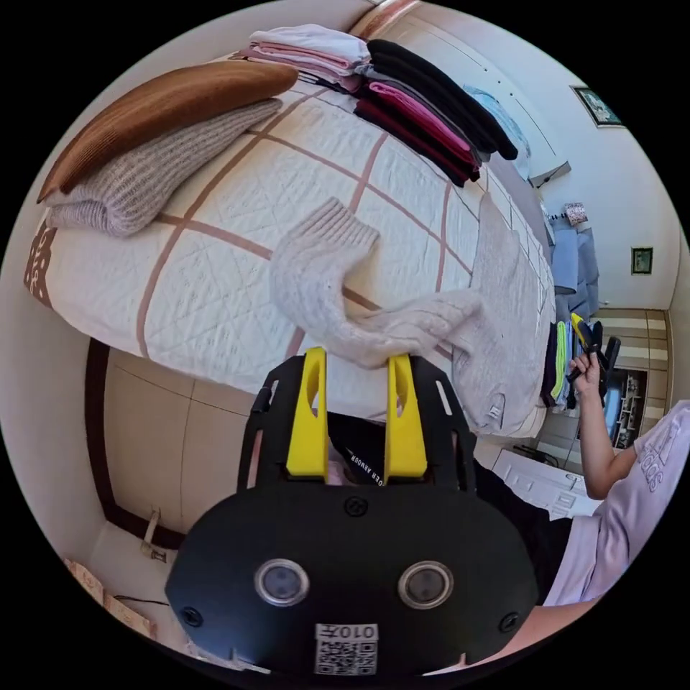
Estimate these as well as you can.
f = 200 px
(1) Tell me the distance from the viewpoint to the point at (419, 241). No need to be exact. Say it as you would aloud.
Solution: thirty centimetres
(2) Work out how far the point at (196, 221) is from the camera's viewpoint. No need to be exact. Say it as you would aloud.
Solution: sixteen centimetres
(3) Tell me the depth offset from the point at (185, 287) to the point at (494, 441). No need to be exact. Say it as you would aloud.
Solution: one hundred sixty-two centimetres
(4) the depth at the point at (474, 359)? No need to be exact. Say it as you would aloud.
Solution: thirty-eight centimetres
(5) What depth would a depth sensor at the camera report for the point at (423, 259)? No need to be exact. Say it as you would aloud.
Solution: thirty-one centimetres
